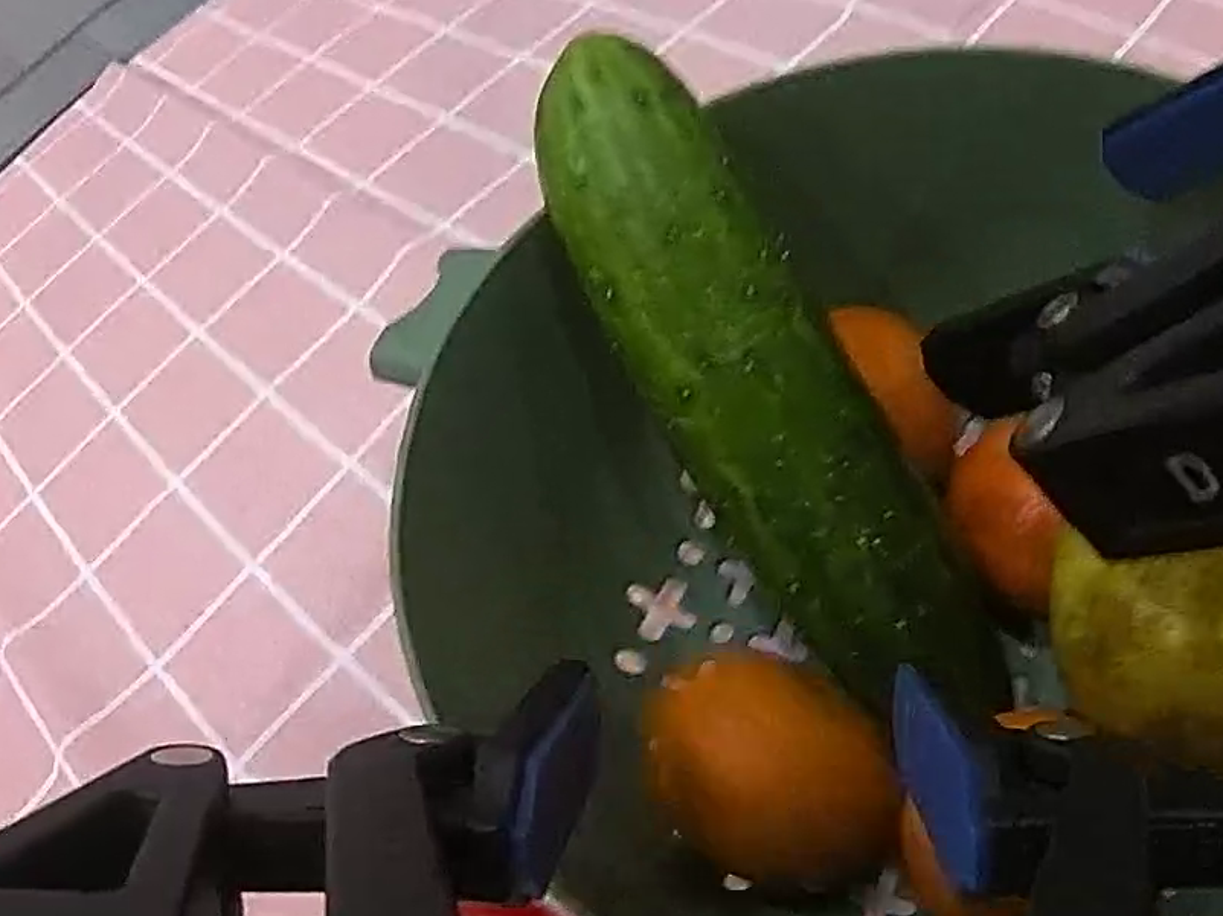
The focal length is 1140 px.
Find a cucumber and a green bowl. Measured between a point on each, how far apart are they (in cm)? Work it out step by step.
Cucumber: pixel (709, 322), depth ≈ 19.2 cm
Green bowl: pixel (930, 183), depth ≈ 25.3 cm
Difference across the image ≈ 6.0 cm
Depth difference = 25.3 − 19.2 = 6.1 cm
Total distance = √(difference across the image² + depth difference²) = √(6.0² + 6.1²) = 8.6 cm
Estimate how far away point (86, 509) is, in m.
0.298
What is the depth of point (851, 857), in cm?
17.8
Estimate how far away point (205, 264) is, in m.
0.354
